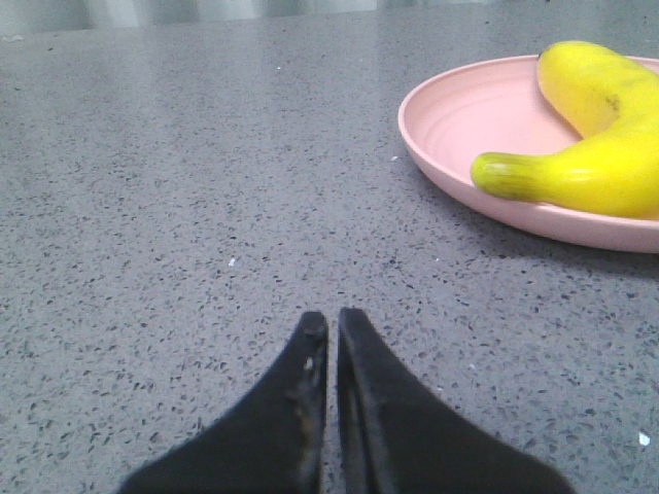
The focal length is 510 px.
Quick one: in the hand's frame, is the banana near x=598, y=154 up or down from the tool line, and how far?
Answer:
Move the gripper 3.0 cm up.
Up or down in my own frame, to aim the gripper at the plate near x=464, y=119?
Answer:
It's up.
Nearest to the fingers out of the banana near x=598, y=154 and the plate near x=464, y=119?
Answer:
That would be the banana.
